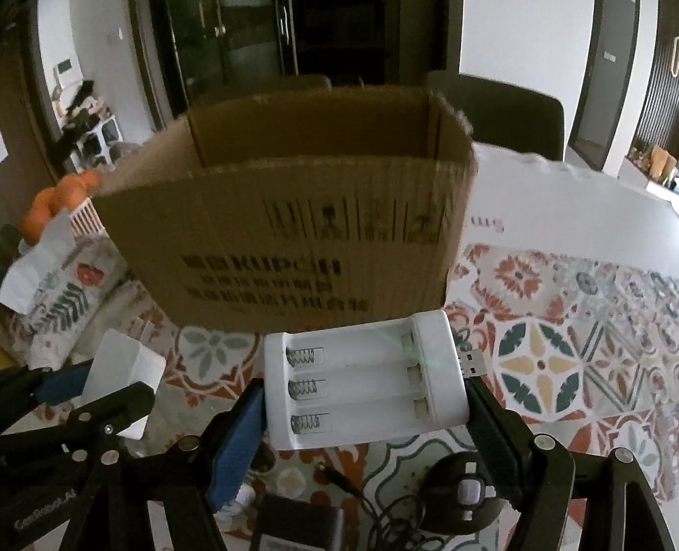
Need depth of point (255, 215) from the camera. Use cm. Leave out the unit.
14.1
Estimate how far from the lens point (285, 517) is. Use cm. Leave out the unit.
12.3
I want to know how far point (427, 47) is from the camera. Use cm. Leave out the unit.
108.8
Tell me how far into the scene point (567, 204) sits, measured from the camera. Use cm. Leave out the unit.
34.6
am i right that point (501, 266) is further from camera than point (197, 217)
yes
